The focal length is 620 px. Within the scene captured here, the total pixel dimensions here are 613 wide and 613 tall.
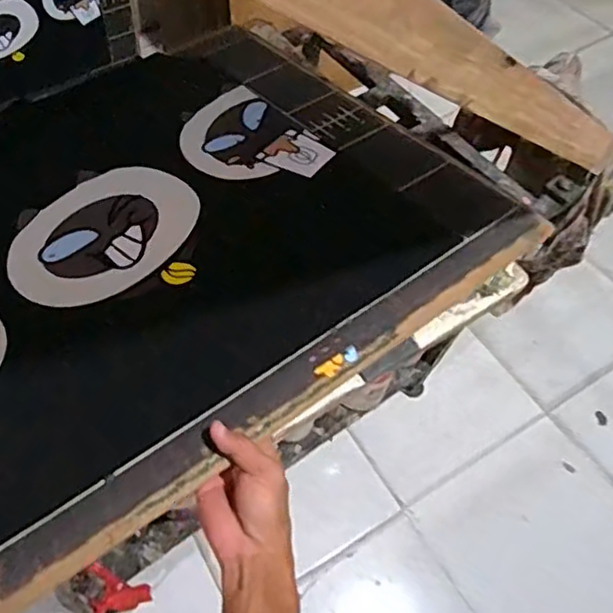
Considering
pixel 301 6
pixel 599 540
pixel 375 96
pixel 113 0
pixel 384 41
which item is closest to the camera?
pixel 301 6

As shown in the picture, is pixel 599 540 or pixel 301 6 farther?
pixel 599 540

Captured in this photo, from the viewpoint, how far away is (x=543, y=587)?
1.455m

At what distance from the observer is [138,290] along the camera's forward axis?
2.096 ft

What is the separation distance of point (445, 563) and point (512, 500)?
19.2 cm

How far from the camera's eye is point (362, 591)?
4.550ft

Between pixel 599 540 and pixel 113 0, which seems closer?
pixel 599 540

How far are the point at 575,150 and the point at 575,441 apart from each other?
1106 mm

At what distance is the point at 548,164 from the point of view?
1.096 m

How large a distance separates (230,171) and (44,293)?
11.29 inches

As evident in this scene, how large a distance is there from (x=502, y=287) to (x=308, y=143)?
0.296 meters

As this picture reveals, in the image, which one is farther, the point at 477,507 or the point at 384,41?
the point at 477,507

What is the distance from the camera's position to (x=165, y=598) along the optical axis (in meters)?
1.275

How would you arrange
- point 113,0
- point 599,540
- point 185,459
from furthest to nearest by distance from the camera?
point 113,0, point 599,540, point 185,459

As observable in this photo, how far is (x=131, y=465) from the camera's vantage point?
0.523 meters

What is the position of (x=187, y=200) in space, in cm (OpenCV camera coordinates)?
(-14.3, -12.8, 72.1)

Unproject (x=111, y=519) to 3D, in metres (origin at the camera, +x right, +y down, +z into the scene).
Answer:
(-0.154, 0.162, 0.496)

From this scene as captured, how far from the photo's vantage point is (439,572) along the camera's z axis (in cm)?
139.8

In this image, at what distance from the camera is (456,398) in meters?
1.570

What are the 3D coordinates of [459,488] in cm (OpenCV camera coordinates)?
(30.2, 36.8, 150.7)

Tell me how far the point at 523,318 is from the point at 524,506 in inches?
16.54

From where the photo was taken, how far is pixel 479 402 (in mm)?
1571

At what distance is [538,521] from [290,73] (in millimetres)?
1071
